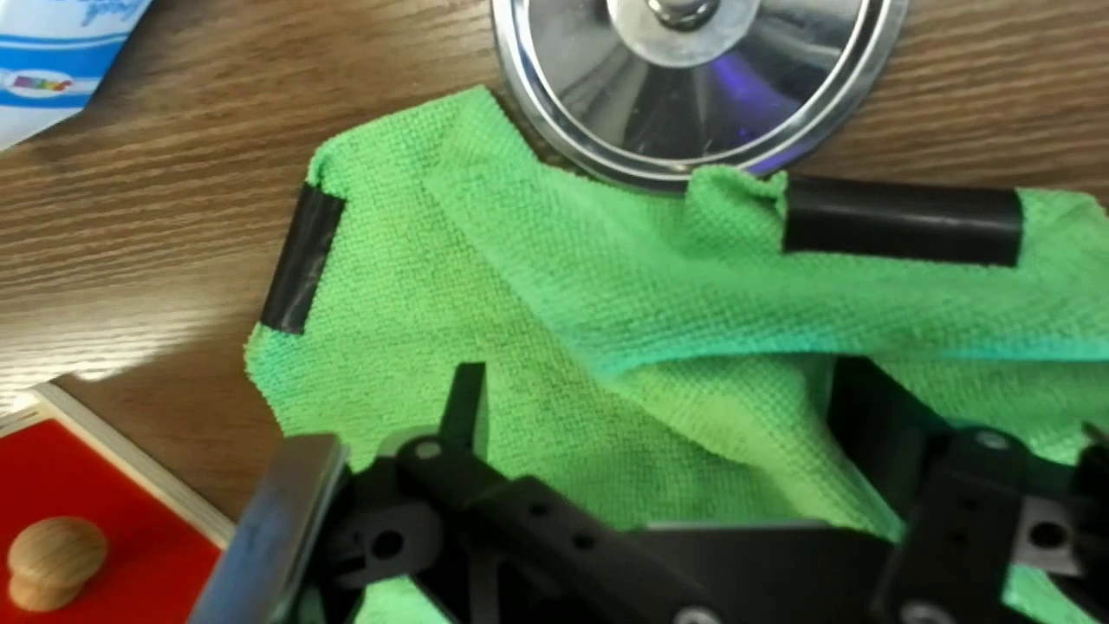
Not the length, the width: how wide is the black strip at column 906, row 222? (in inches) Just the number.

0.7

